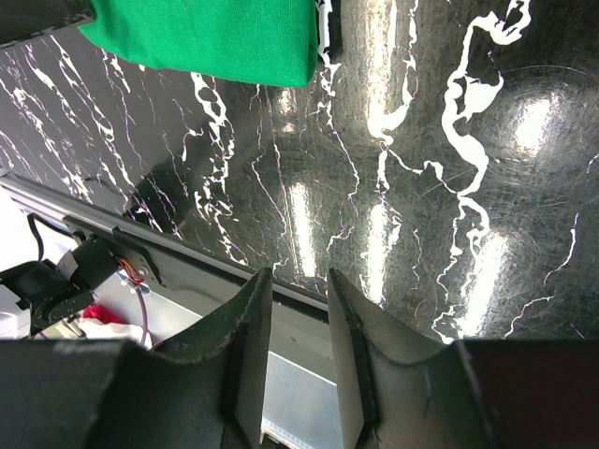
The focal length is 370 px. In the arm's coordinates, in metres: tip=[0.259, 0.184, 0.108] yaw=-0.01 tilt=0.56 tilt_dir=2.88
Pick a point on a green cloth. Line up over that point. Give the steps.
Green cloth: at (248, 41)
Spot straight below the gripper: (390, 162)
Offset right in the image ~ -0.071 m
Offset up in the image ~ 0.062 m
Image right, in the arm's axes = (cos(yaw), sin(yaw)) = (cos(-0.01), sin(-0.01)) = (1.000, -0.010)
Image up, in the arm's axes = (-sin(yaw), cos(yaw)) = (0.010, 1.000)
Move = offset right * image right + offset up * image up = -0.071 * (1.000, -0.010) + 0.062 * (0.010, 1.000) = (-0.070, 0.063) m
Goal = tip + move = (0.259, 0.184) + (-0.070, 0.063) = (0.189, 0.247) m
Distance to move = sqrt((-0.070)**2 + 0.063**2) = 0.094 m
Lined up already (within 0.02 m)? 0.094 >= 0.02, so no
